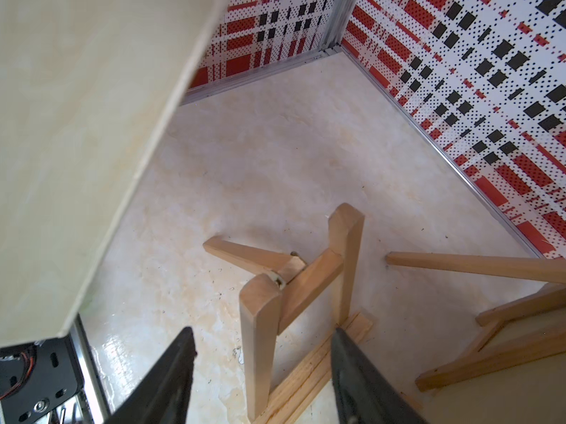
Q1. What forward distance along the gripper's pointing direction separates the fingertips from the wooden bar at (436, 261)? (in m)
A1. 0.204 m ahead.

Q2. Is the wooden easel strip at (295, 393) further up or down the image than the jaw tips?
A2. In the image, the wooden easel strip at (295, 393) appears further down.

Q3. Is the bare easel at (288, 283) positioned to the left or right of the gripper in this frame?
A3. Right for the bare easel at (288, 283).

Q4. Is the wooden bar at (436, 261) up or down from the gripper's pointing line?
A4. To aim directly at the wooden bar at (436, 261), the end effector must shift, in its own frame, down.

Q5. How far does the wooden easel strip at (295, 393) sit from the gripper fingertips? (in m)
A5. Something like 0.236 m.

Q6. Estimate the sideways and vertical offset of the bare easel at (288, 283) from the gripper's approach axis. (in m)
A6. Move 0.018 m to the right and 0.022 m down.

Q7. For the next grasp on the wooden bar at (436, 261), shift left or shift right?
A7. Right, that's it.

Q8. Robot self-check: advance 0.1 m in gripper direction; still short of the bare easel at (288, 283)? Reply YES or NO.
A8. NO

